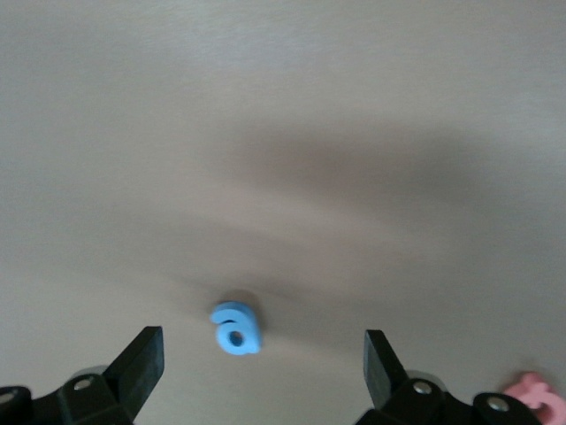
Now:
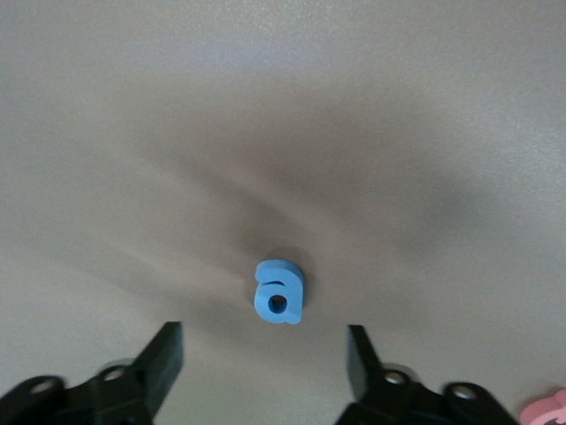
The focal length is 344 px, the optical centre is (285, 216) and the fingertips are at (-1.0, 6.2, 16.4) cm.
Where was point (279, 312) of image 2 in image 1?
[240, 345]
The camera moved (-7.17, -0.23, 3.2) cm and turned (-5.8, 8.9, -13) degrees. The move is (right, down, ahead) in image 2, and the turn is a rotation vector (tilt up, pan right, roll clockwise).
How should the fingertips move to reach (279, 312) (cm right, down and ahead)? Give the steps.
Same point in image 1: (240, 345)
Lens distortion: small
Without the rotation = (240, 345) rotated by (5.8, -8.9, 13) degrees = (162, 292)
Parallax in x = 162 − 279 = -117 px
Pixels from centre = 162 − 285 = -123 px
Depth = (focal length × move right − pixels from centre × move ahead) ÷ parallax = (344 × (-7.17) − (-123) × 3.2) ÷ (-117) = (-2466.48 − (-393.6)) ÷ (-117) = -2072.88 ÷ (-117) = 17.7 cm
Right of the camera = (x − centre x) × depth ÷ focal length = (279 − 285) × 17.7 ÷ 344 = -0.3 cm
Down from the camera = (y − centre y) × depth ÷ focal length = (312 − 216) × 17.7 ÷ 344 = 4.9 cm
Offset = (right, down, depth) − fingertips = (-0.3, 4.9, 17.7) − (-1.0, 6.2, 16.4) = (0.7, -1.3, 1.3) cm
Between the fingers? maybe
